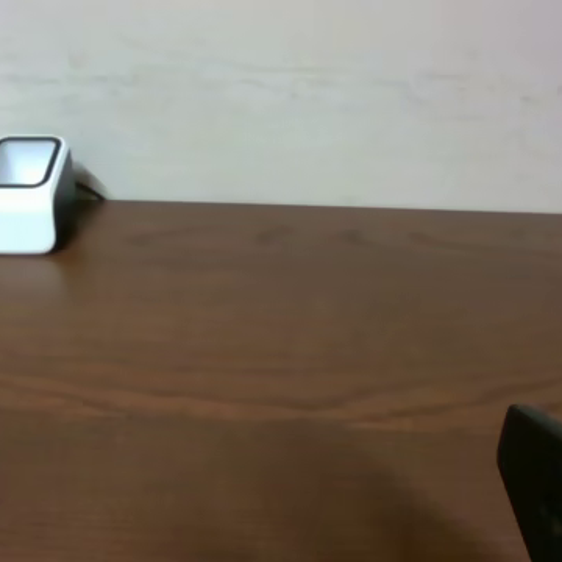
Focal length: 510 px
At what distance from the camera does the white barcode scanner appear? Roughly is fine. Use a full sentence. By my estimate, the white barcode scanner is 473 mm from the camera.
